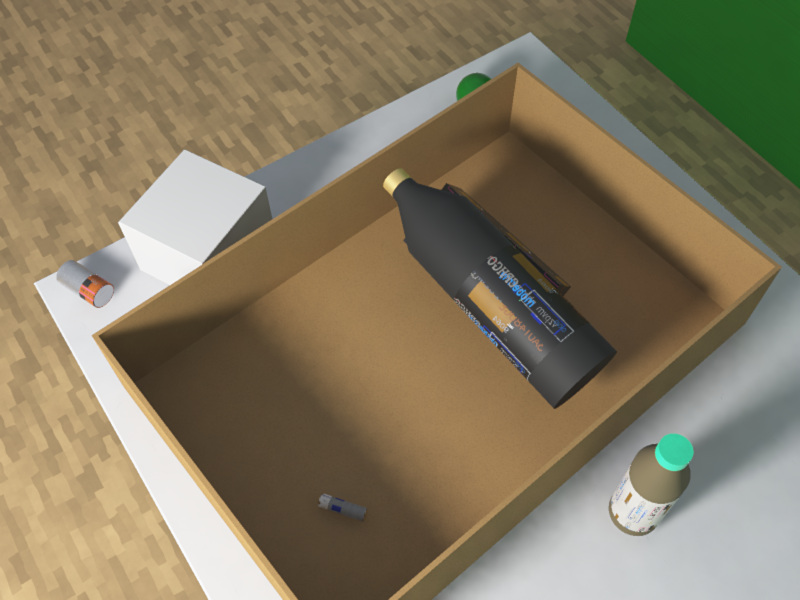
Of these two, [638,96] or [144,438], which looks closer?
[144,438]

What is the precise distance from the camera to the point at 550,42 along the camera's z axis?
7.132ft

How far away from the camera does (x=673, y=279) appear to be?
1064 mm

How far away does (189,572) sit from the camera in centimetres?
150.5

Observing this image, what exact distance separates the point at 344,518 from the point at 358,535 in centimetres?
2.3

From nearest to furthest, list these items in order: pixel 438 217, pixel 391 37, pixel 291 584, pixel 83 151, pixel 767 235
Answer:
1. pixel 291 584
2. pixel 438 217
3. pixel 767 235
4. pixel 83 151
5. pixel 391 37

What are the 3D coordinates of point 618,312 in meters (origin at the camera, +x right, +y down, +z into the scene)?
(0.257, 0.015, 1.040)

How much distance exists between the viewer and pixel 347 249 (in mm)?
1091

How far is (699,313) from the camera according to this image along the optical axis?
3.408 ft

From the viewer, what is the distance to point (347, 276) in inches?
42.13

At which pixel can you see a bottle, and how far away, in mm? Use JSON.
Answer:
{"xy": [651, 485], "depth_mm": 801}

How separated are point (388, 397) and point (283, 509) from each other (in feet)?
0.550

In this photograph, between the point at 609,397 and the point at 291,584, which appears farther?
the point at 609,397

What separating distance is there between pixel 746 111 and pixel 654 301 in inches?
42.84

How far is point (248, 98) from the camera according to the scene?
208.4cm

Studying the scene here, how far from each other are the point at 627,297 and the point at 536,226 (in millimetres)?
145

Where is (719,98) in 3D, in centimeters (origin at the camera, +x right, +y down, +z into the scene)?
(72.1, -45.5, 199.2)

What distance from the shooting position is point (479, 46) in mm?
2169
